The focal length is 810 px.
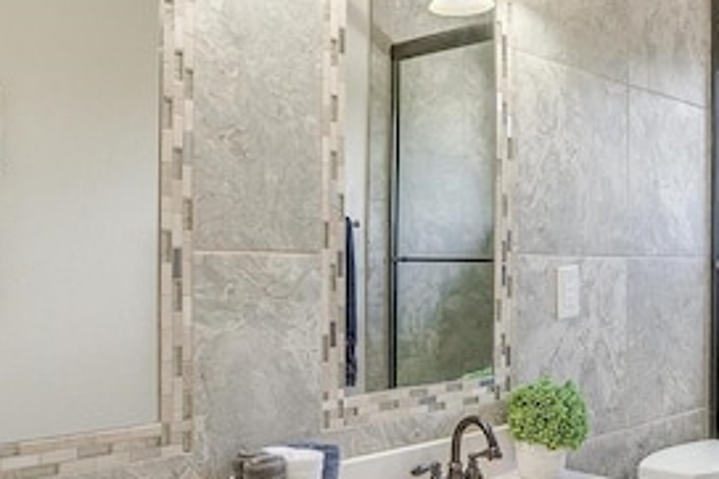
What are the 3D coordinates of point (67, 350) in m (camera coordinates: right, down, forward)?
(-0.39, 0.15, 1.17)

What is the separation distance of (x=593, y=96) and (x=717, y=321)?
899mm

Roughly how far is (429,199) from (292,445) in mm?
576

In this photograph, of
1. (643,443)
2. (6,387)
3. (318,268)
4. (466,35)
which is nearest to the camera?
(6,387)

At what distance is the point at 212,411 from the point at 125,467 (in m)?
0.15

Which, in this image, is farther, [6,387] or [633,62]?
[633,62]

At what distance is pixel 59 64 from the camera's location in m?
1.19

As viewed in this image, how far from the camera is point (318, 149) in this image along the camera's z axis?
4.67ft

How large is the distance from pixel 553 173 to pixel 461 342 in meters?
0.49

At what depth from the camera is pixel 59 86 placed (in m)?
1.18

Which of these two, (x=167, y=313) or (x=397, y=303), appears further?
(x=397, y=303)

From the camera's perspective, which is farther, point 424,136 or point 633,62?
point 633,62

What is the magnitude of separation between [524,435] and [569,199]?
0.60m

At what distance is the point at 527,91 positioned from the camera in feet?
5.99

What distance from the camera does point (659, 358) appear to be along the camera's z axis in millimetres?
2153

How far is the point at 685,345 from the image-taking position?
2268 millimetres

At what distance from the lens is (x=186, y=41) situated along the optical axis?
1271mm

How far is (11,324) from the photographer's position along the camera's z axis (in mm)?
1141

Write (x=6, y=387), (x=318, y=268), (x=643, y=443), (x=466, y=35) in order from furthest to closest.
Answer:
(x=643, y=443) → (x=466, y=35) → (x=318, y=268) → (x=6, y=387)

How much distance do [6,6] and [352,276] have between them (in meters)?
0.66

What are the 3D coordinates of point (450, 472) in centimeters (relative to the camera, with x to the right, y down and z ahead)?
(17, 43, 147)

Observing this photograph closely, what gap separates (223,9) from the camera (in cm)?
131

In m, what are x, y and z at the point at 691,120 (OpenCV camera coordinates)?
(1.00, -0.36, 2.34)
